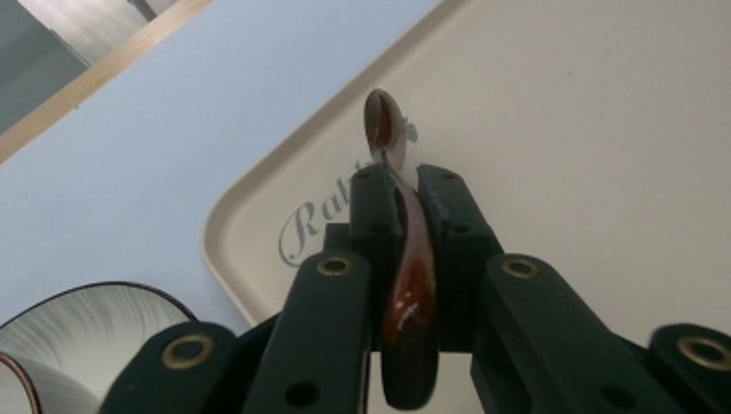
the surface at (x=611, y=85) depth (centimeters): 21.1
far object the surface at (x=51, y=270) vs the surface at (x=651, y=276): surface at (x=51, y=270)
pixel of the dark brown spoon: (x=408, y=274)
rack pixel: not in view
